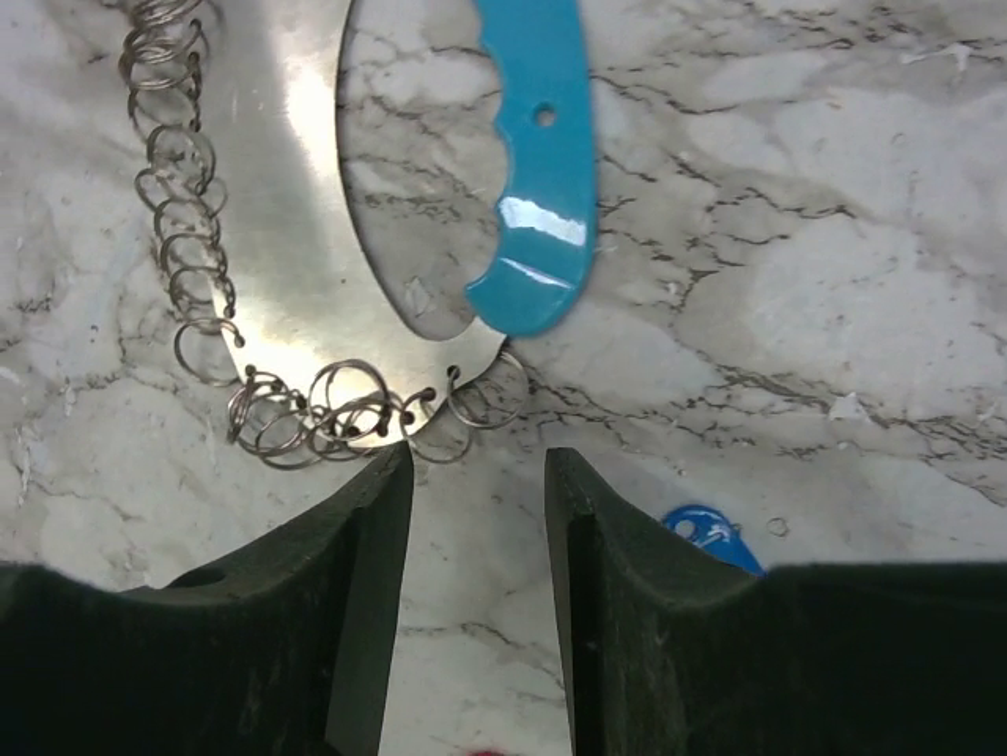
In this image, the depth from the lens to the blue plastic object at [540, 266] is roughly 17 cm.
